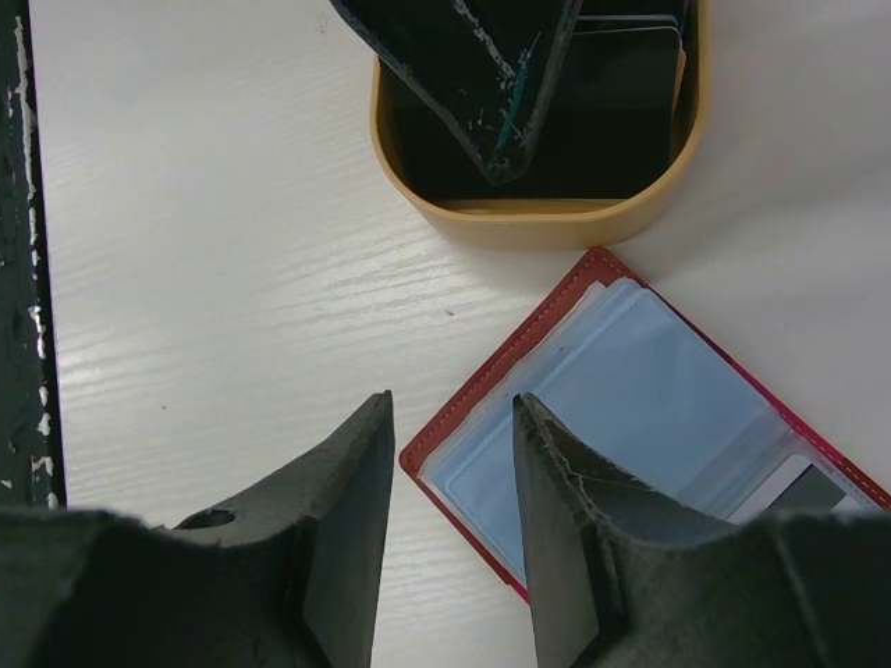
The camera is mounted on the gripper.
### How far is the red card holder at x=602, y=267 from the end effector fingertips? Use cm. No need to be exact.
Estimated at 9 cm.

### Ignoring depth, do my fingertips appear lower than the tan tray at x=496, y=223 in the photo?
Yes.

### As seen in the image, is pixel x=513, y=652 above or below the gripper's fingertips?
In the image, pixel x=513, y=652 is below the gripper's fingertips.

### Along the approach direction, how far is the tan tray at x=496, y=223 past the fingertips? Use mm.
About 59 mm.

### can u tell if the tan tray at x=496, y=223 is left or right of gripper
Right, no doubt.

